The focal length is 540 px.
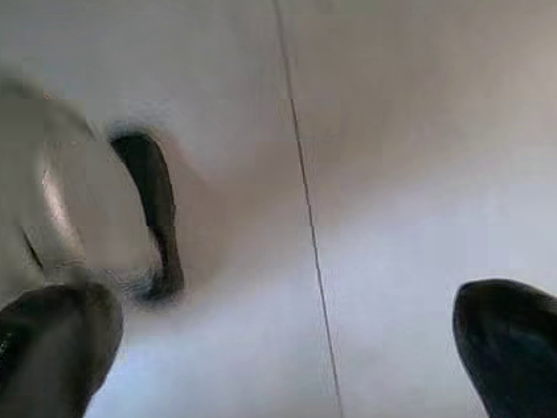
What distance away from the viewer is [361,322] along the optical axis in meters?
0.596

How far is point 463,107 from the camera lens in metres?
0.567

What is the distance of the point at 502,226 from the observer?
58.7 cm

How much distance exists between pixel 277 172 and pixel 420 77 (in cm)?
17.5

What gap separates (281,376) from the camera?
60.3 centimetres

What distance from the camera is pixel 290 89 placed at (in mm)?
561

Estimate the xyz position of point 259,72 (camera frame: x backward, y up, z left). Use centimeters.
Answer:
(-55.8, 13.9, 2.0)

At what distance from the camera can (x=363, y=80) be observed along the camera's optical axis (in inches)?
22.07

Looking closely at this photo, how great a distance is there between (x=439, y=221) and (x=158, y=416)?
390 millimetres

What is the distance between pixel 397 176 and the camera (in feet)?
1.889

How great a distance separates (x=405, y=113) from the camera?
56.6 centimetres

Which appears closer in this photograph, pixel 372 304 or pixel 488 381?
pixel 488 381

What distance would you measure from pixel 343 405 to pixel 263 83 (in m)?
0.371

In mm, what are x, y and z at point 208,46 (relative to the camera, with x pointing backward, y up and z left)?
(-554, 165, 73)

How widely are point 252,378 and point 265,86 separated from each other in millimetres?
326

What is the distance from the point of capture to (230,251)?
0.583 meters

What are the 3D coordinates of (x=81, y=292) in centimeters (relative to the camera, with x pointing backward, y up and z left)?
(-9.1, -1.5, 3.4)

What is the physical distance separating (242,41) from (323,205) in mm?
189

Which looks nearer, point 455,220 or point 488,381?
point 488,381

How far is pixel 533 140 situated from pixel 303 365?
1.139ft
